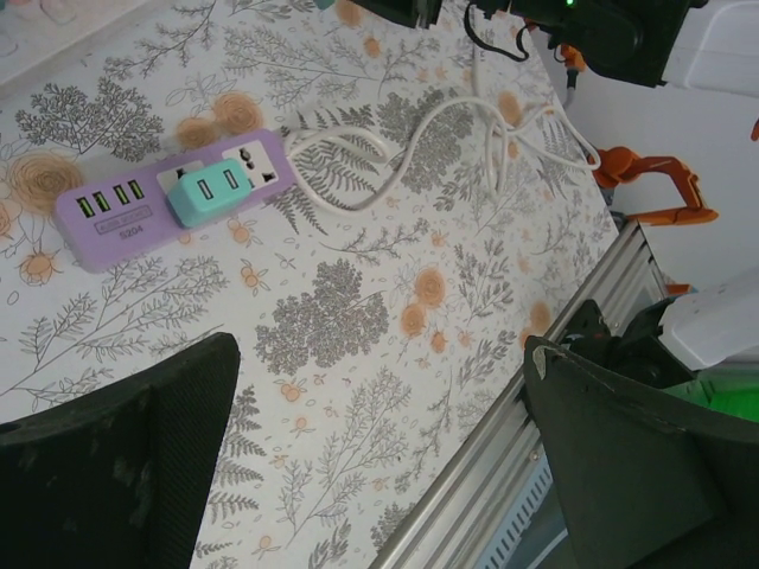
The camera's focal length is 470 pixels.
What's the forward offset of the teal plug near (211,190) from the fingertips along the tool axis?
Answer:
Approximately 0.140 m.
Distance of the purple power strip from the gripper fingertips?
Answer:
Looks like 0.218 m.
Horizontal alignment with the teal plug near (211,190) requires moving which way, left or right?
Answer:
For the teal plug near (211,190), it's left.
